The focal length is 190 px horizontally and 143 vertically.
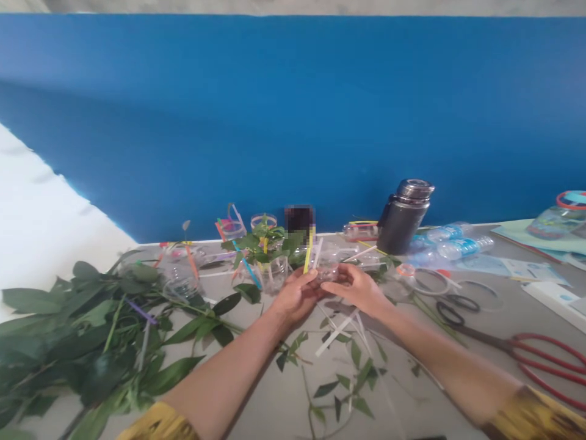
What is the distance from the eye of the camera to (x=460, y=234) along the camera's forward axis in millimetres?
524

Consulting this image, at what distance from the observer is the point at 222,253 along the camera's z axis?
1.815 ft

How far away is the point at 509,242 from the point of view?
54.0cm

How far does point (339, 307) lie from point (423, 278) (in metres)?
0.223

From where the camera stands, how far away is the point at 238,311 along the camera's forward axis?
0.401 m

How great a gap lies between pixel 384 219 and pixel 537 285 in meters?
0.366

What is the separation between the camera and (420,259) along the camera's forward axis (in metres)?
0.472

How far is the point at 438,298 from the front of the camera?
0.390 m

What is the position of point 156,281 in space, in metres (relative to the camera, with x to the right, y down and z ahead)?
(-0.282, 0.169, 0.426)

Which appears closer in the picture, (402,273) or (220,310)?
(402,273)

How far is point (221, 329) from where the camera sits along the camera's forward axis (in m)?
0.357

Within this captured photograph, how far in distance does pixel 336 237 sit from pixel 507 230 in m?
0.562

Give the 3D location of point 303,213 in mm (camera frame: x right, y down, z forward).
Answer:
(33, -26, 567)

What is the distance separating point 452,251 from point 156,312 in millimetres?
706

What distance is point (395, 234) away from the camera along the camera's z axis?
47.3cm

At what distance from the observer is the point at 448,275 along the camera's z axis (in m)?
0.436

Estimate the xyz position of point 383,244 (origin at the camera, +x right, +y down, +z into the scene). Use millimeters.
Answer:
(258, 95, 530)

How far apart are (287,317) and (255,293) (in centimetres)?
12.3

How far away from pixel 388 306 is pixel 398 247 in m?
0.248
